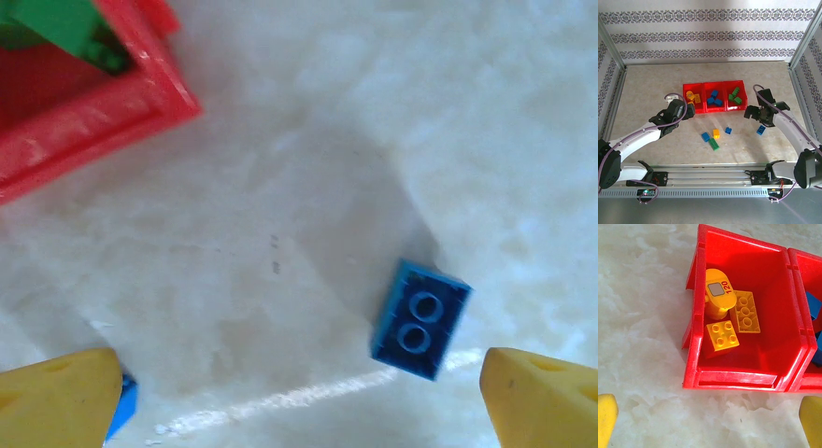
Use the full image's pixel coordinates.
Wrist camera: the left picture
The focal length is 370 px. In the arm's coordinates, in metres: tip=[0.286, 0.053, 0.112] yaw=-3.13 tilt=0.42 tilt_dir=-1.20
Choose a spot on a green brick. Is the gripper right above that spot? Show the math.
Green brick: pixel (56, 23)
Spot straight below the gripper: (330, 282)
Error right in the image ≈ -0.122 m
Error up in the image ≈ 0.124 m
Image right, in the arm's axes = (cos(yaw), sin(yaw)) = (cos(-3.13), sin(-3.13)) = (-1.000, -0.012)
Image up, in the arm's axes = (-sin(yaw), cos(yaw)) = (0.012, -1.000)
Move = error right × image right + error up × image up = -0.122 × (-1.000, -0.012) + 0.124 × (0.012, -1.000) = (0.123, -0.123) m
Goal = tip + move = (0.286, 0.053) + (0.123, -0.123) = (0.409, -0.070) m
Length of the move = √(0.123² + (-0.123)²) = 0.174 m
Lined up (within 0.02 m)? 0.174 ≥ 0.02, so no
